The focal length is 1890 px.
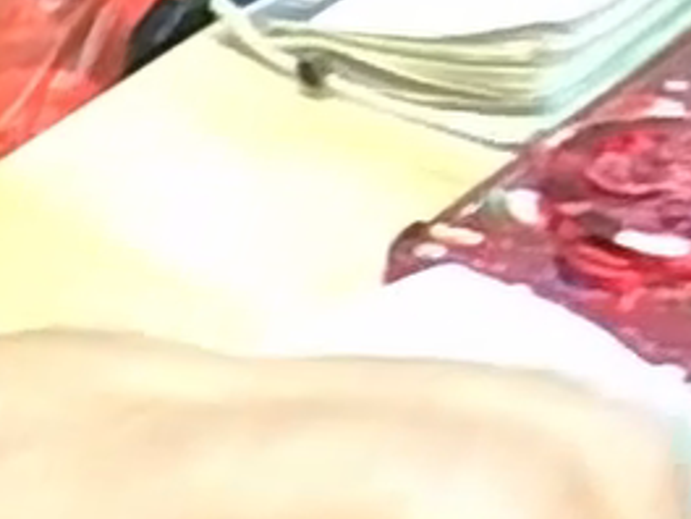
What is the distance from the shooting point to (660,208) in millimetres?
425

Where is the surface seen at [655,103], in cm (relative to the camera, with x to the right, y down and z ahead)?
(7.3, -3.7, 46.0)

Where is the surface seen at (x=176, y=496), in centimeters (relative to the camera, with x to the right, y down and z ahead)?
(-1.2, 1.7, 13.4)

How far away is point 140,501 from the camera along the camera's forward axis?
5.31 inches

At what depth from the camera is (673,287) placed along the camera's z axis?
409mm

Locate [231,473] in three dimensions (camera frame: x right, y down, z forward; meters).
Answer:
(-0.008, 0.015, 0.135)

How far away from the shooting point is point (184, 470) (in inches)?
5.34

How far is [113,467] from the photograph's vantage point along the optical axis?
0.448 ft

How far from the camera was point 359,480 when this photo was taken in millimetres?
132

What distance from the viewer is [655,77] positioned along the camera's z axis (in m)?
0.475

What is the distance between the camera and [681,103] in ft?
1.511

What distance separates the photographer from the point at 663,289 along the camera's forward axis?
40.8cm
